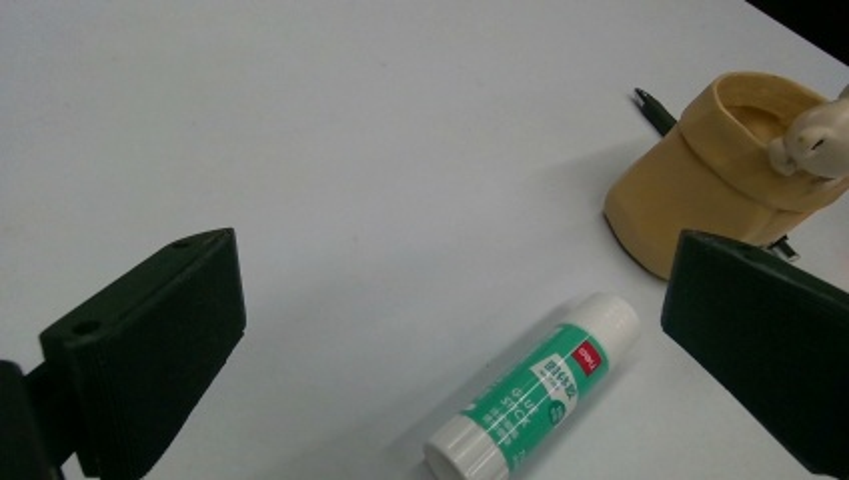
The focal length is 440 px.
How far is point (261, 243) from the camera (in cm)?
18.7
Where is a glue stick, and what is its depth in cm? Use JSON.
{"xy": [535, 391], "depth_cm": 14.6}
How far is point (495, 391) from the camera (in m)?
0.146
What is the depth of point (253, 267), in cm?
17.9
